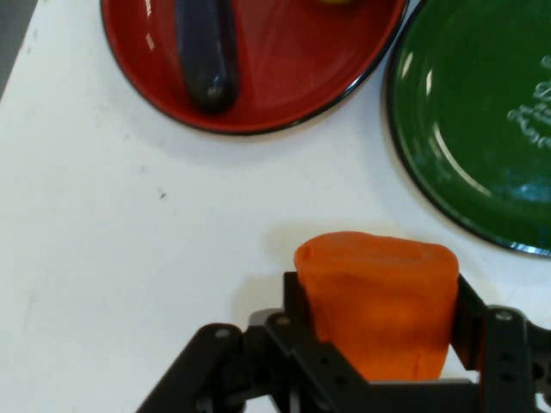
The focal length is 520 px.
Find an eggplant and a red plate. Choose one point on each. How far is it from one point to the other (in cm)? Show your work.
Eggplant: pixel (206, 52), depth ≈ 40.7 cm
Red plate: pixel (284, 78), depth ≈ 41.9 cm
Gap in the image plane ≈ 6.3 cm
Depth gap = 41.9 - 40.7 = 1.2 cm
Distance = sqrt(gap in the image plane^2 + depth gap^2) = sqrt(6.3^2 + 1.2^2) = 6.4 cm
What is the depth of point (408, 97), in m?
0.38
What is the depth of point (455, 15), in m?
0.38
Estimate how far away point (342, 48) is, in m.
0.41
